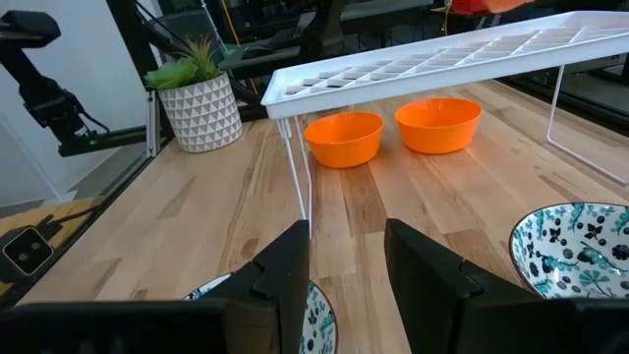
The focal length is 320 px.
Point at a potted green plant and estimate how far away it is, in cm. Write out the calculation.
Position in the image: (189, 82)
Endpoints: (177, 61), (221, 146)
Span in the image = √((221 - 177)² + (146 - 61)²) = 96 px
Actual span ≈ 17.6 cm
Depth = focal length × actual span / span in the image = 320 × 17.6 / 96 = 58.7 cm
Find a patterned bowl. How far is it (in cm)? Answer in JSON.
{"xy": [568, 242], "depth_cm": 23.3}
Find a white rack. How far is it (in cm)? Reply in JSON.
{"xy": [595, 37], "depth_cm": 25.9}
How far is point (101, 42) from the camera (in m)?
2.667
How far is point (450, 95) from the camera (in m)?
0.647
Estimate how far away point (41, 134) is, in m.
2.291
